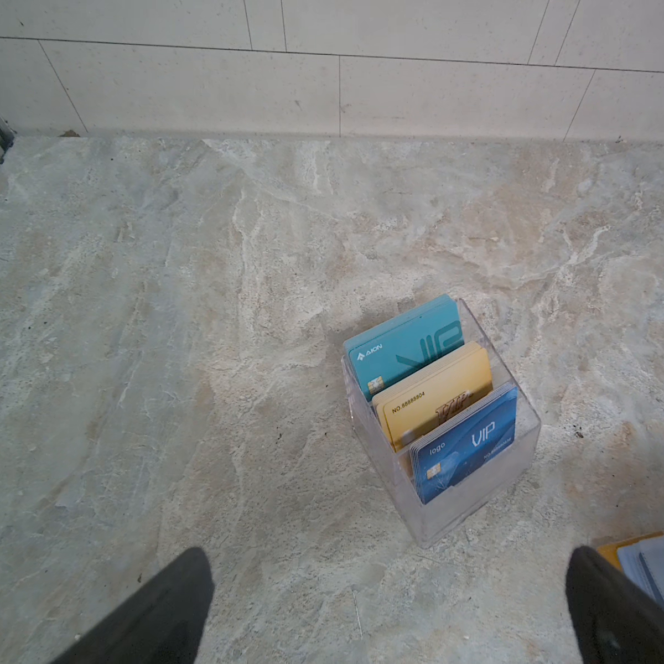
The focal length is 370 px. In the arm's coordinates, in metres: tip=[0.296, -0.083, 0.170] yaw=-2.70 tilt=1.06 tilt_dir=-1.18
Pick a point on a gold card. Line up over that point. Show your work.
Gold card: pixel (451, 383)
Where the gripper would land: (357, 598)
Gap right in the image: about 0.057 m
Gap up in the image: about 0.114 m
Image right, in the arm's axes = (cos(yaw), sin(yaw)) = (cos(-2.70), sin(-2.70)) = (-0.904, -0.427)
Image up, in the arm's axes = (-sin(yaw), cos(yaw)) = (0.427, -0.904)
Move = gap right * image right + gap up * image up = 0.057 * (-0.904, -0.427) + 0.114 * (0.427, -0.904) = (-0.003, -0.127) m
New position = tip + move = (0.296, -0.083) + (-0.003, -0.127) = (0.293, -0.210) m
Length of the move = sqrt((-0.003)^2 + (-0.127)^2) = 0.127 m
Lined up already (within 0.02 m)? 0.127 >= 0.02, so no
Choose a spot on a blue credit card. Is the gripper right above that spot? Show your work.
Blue credit card: pixel (407, 342)
Where the gripper would land: (357, 598)
Gap right in the image: about 0.026 m
Gap up in the image: about 0.135 m
Image right, in the arm's axes = (cos(yaw), sin(yaw)) = (cos(-2.70), sin(-2.70)) = (-0.904, -0.427)
Image up, in the arm's axes = (-sin(yaw), cos(yaw)) = (0.427, -0.904)
Move = gap right * image right + gap up * image up = 0.026 * (-0.904, -0.427) + 0.135 * (0.427, -0.904) = (0.034, -0.133) m
New position = tip + move = (0.296, -0.083) + (0.034, -0.133) = (0.330, -0.216) m
Length of the move = sqrt(0.034^2 + (-0.133)^2) = 0.137 m
Lined up (within 0.02 m)? 0.137 >= 0.02, so no
